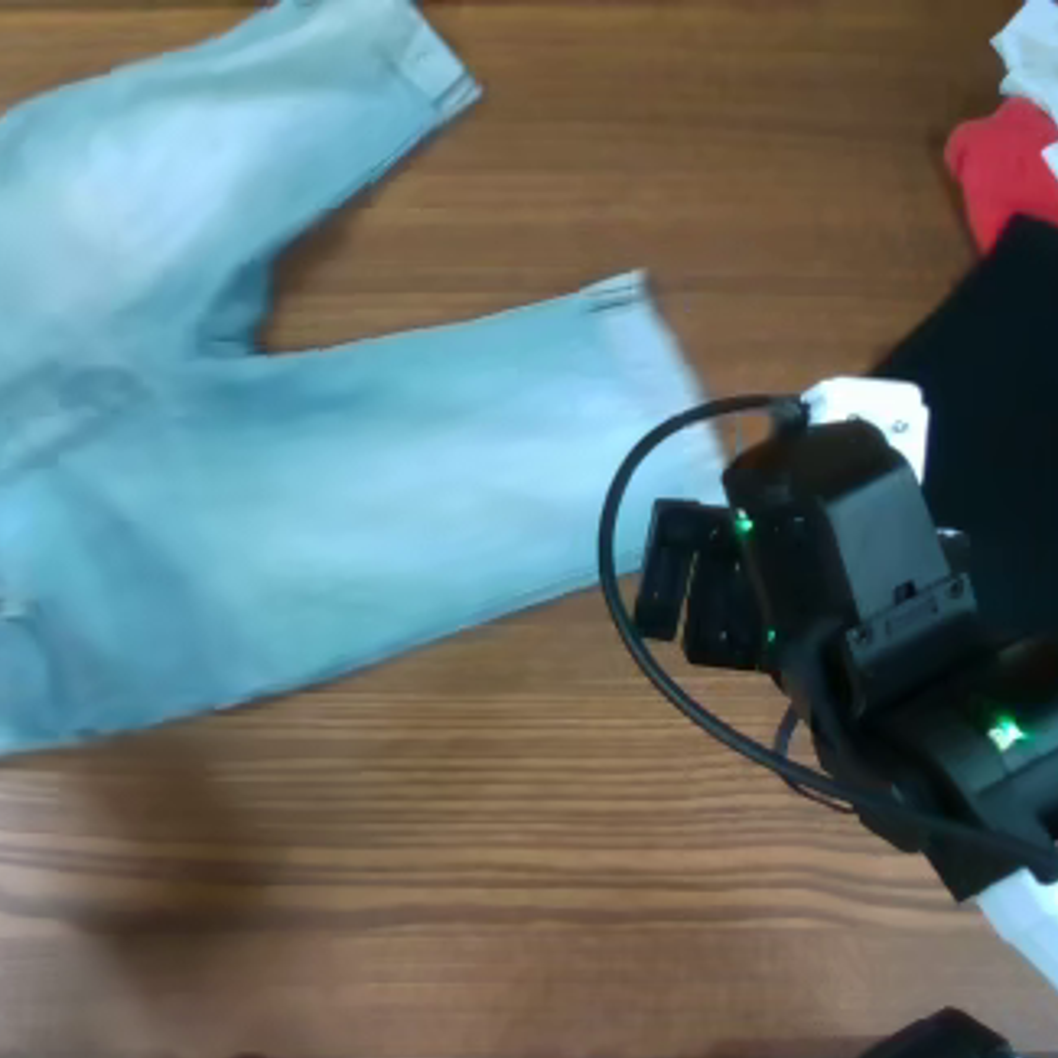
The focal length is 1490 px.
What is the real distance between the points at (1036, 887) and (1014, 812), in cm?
2.3
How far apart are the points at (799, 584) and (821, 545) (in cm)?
2.3
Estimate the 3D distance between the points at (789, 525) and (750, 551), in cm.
2.6
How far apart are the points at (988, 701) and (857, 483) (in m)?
0.083
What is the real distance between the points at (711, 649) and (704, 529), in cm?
5.3
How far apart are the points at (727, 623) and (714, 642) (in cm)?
1.0
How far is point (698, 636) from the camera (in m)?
0.650
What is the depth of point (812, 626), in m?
0.538
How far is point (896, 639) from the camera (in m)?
0.517
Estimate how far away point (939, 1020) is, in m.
0.721
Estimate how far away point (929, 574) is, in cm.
51.4
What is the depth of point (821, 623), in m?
0.535
